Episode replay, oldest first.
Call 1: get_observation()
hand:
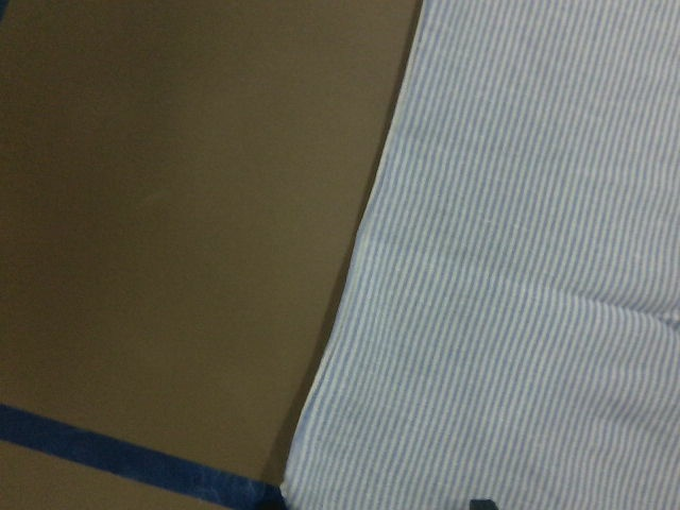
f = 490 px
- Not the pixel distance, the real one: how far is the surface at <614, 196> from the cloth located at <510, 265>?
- 0.042 meters
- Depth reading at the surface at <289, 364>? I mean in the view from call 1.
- 0.150 meters
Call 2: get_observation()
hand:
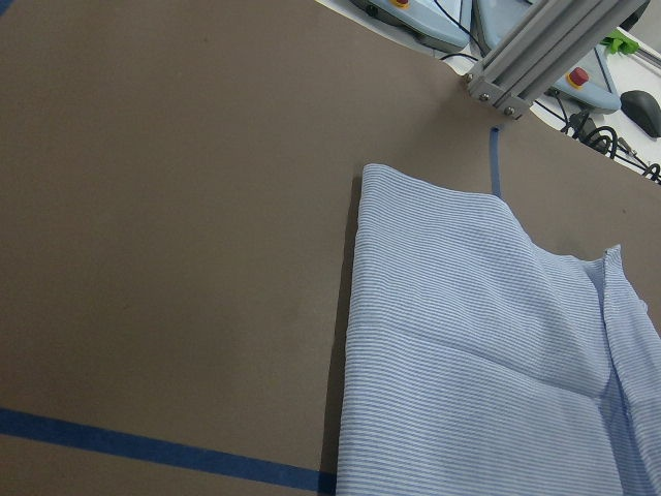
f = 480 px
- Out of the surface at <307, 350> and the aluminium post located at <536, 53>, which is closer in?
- the surface at <307, 350>
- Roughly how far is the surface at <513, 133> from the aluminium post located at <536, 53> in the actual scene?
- 0.083 meters
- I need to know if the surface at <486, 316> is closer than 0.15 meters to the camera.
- no
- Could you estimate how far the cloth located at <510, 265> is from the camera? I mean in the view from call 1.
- 0.156 meters
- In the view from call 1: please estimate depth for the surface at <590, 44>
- 0.162 meters
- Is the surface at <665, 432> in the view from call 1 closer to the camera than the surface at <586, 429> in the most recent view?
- yes
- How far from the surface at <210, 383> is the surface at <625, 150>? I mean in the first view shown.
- 0.152 meters
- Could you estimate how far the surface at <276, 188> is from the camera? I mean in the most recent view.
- 0.328 meters
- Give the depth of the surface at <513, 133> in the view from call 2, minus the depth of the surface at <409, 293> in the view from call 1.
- 0.341 meters
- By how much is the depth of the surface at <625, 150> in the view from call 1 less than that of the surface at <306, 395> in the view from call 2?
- 0.108 meters
